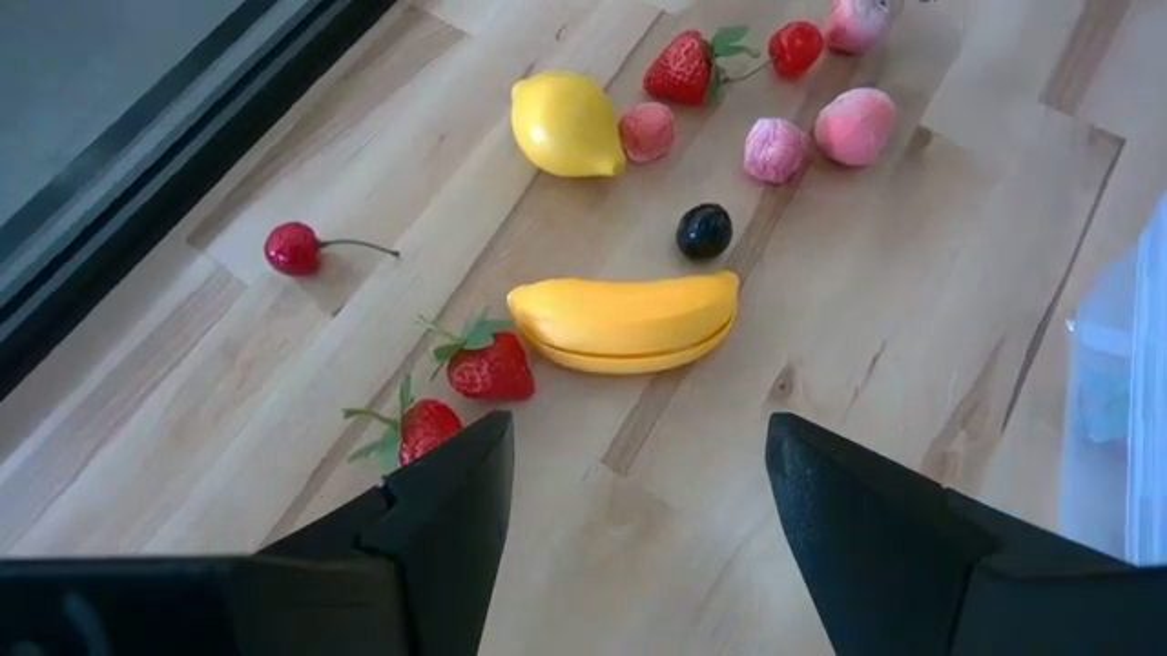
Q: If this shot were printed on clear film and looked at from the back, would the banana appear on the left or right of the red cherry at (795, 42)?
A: right
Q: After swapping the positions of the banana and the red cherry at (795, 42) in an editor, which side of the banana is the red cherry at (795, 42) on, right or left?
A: left
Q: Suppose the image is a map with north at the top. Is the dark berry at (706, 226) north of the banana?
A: yes
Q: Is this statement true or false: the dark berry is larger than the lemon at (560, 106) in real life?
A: false
